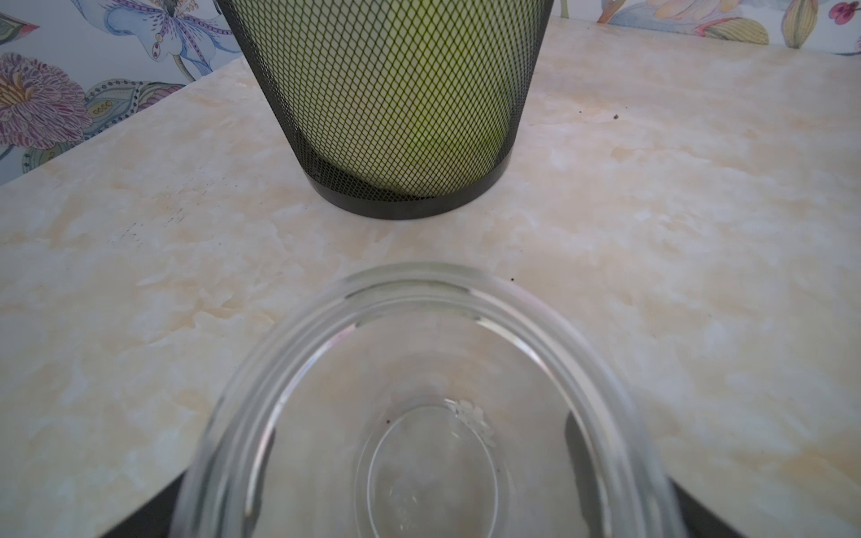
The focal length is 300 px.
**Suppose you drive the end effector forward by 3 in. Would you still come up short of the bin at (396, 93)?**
Yes

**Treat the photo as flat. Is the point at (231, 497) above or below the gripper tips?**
Below

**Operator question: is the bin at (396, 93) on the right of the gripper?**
No

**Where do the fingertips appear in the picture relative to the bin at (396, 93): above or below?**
Below

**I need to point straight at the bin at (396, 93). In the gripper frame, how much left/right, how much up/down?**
0.6 in to the left, 3.5 in up

